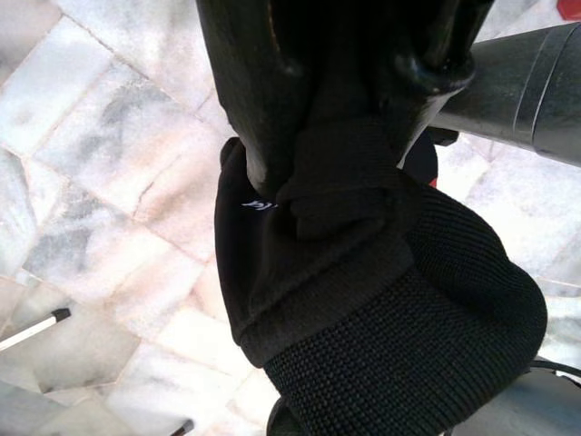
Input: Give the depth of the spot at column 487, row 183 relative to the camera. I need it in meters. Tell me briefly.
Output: From the lens, the spot at column 487, row 183 is about 0.819 meters away.
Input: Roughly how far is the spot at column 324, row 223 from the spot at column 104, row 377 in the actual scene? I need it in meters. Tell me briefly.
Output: The spot at column 324, row 223 and the spot at column 104, row 377 are 1.057 meters apart.
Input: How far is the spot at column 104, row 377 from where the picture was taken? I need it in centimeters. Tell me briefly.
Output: The camera is separated from the spot at column 104, row 377 by 92.1 centimeters.
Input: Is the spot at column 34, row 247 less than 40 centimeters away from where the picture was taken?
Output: No.
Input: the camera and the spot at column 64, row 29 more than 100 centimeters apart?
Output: No.
